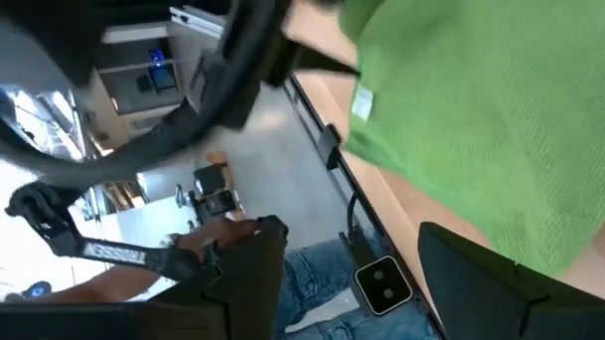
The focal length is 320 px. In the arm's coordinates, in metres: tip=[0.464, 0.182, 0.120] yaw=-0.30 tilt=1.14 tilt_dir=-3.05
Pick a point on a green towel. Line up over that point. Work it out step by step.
Green towel: at (500, 76)
Spot straight below the gripper: (570, 146)
Offset right in the picture ≈ -0.046 m
Offset up in the picture ≈ 0.017 m
Picture right, in the arm's axes = (cos(yaw), sin(yaw)) = (cos(-0.30), sin(-0.30)) = (0.955, -0.296)
Picture up, in the arm's axes = (-sin(yaw), cos(yaw)) = (0.296, 0.955)
Move = offset right · picture right + offset up · picture up = -0.046 · (0.955, -0.296) + 0.017 · (0.296, 0.955) = (-0.039, 0.030) m
Target = tip + move = (0.464, 0.182) + (-0.039, 0.030) = (0.425, 0.212) m
Length of the move = √((-0.039)² + 0.030²) = 0.049 m
Already lined up (within 0.02 m)? 0.049 ≥ 0.02, so no
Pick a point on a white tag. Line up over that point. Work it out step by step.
White tag: at (365, 95)
Spot straight below the gripper: (570, 146)
Offset right in the picture ≈ -0.143 m
Offset up in the picture ≈ -0.034 m, after correcting for the viewing angle (in raw pixels, the point is above the landing spot)
Picture right, in the arm's axes = (cos(yaw), sin(yaw)) = (cos(-0.30), sin(-0.30)) = (0.955, -0.296)
Picture up, in the arm's axes = (-sin(yaw), cos(yaw)) = (0.296, 0.955)
Move = offset right · picture right + offset up · picture up = -0.143 · (0.955, -0.296) + (-0.034) · (0.296, 0.955) = (-0.147, 0.010) m
Target = tip + move = (0.464, 0.182) + (-0.147, 0.010) = (0.317, 0.192) m
Length of the move = √((-0.147)² + 0.010²) = 0.147 m
Already lined up (within 0.02 m)? 0.147 ≥ 0.02, so no
